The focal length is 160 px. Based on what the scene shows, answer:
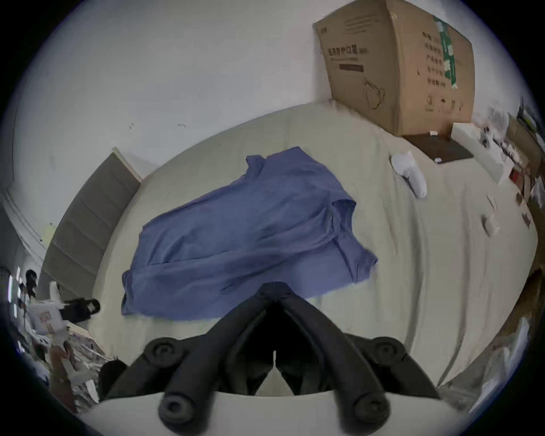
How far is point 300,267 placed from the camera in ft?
0.791

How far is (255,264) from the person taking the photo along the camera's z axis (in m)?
0.264

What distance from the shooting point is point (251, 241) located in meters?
0.296

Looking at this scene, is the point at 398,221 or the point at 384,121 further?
the point at 384,121

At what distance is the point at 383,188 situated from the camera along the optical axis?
0.926ft

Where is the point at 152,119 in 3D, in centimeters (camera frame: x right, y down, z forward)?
(-76.4, -63.3, 71.0)

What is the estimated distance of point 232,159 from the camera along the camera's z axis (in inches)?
21.70

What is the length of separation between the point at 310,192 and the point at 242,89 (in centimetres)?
80.2

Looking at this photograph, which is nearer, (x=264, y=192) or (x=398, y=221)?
(x=398, y=221)

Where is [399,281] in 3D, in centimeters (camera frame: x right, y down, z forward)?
(18.8, 9.3, 17.8)

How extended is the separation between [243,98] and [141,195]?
2.727 ft

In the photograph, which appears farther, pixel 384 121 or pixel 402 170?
pixel 384 121

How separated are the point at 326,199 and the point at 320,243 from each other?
0.088m

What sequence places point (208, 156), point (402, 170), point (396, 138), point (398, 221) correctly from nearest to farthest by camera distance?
point (398, 221) → point (402, 170) → point (396, 138) → point (208, 156)

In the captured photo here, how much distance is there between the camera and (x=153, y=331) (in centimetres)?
24.3

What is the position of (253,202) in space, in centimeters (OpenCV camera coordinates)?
(-4.2, -3.6, 35.5)

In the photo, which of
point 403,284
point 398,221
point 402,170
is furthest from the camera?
point 402,170

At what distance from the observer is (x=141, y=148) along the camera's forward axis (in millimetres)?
838

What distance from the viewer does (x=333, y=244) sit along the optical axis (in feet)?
0.812

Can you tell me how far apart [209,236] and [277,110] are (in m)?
0.845

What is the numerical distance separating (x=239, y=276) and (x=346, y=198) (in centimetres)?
23.4

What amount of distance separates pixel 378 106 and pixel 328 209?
0.487 m

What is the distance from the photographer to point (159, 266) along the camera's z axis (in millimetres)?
333
